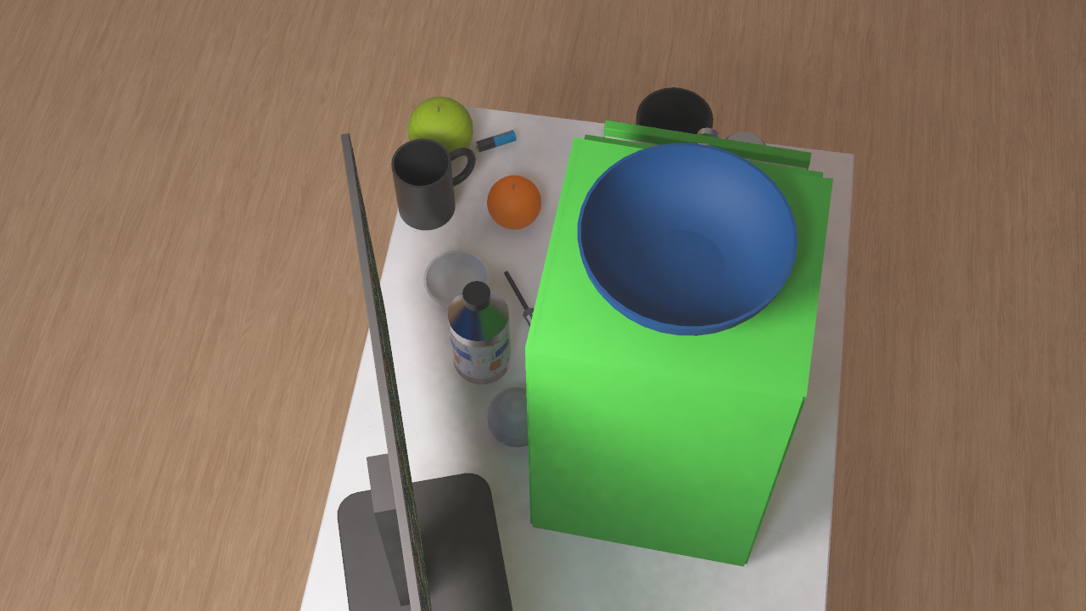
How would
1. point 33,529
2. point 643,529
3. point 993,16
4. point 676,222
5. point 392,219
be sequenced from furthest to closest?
point 993,16, point 392,219, point 33,529, point 643,529, point 676,222

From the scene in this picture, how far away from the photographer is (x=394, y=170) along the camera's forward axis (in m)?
1.71

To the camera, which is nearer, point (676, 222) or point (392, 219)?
point (676, 222)

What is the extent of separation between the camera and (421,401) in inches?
65.49

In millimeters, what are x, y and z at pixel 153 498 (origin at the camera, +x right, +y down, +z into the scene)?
(-621, 308, 2321)

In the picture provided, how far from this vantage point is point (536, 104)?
2.70 metres

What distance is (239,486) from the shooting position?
233.0 cm

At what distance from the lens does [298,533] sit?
2.29 m

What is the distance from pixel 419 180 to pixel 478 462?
38.1 centimetres

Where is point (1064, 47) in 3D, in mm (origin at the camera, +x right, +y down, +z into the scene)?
(989, -489, 2761)

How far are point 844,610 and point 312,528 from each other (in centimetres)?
83.6

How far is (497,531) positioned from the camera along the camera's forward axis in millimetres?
1577

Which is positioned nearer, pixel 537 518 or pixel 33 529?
pixel 537 518

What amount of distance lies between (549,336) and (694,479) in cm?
25.0

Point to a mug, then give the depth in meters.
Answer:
(423, 170), 1.783 meters

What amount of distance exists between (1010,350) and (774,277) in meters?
1.36

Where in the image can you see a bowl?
(453, 275)

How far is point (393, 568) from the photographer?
1434 millimetres

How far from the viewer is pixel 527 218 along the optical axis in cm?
174.0
